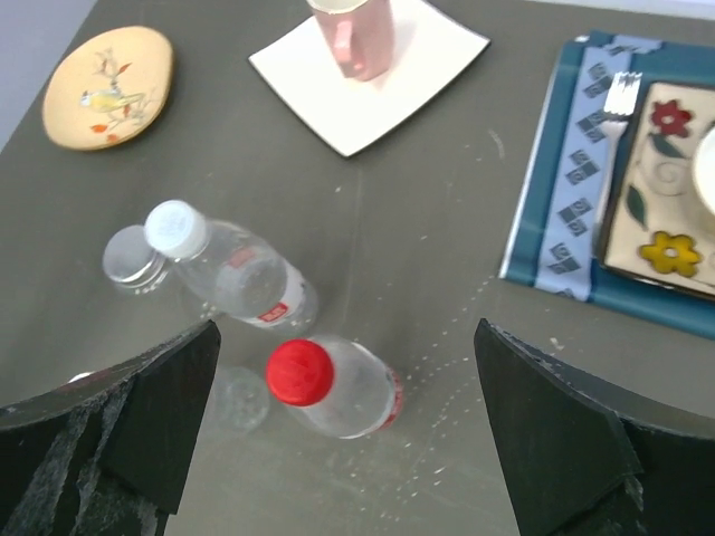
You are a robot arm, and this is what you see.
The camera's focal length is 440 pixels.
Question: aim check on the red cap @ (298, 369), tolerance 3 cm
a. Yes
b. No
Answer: b. No

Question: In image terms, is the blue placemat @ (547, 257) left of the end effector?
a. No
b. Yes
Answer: a. No

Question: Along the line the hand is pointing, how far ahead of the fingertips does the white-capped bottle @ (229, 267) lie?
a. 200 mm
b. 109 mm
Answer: b. 109 mm

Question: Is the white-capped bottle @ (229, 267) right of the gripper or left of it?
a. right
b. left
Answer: b. left

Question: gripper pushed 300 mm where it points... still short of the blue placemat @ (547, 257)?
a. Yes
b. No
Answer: b. No

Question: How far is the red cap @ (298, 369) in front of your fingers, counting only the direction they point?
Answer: 17 mm

